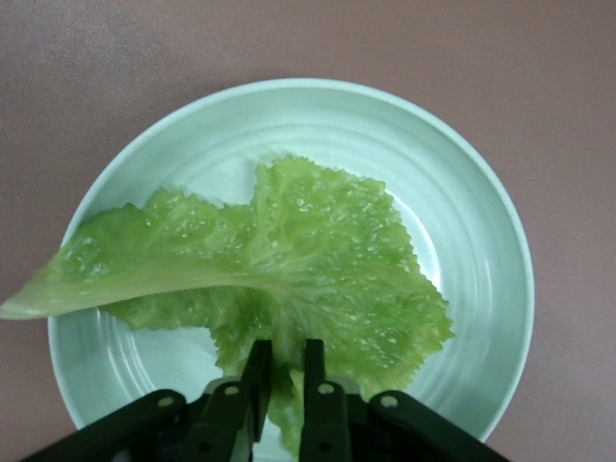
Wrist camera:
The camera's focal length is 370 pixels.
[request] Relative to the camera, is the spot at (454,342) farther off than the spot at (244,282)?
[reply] Yep.
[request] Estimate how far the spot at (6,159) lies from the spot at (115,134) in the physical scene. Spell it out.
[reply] Forty-five millimetres.
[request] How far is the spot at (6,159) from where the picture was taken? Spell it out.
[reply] One hundred fifty-three millimetres.
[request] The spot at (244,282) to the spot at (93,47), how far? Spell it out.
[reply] One hundred fourteen millimetres.
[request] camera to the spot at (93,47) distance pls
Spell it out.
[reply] One hundred fifty millimetres.
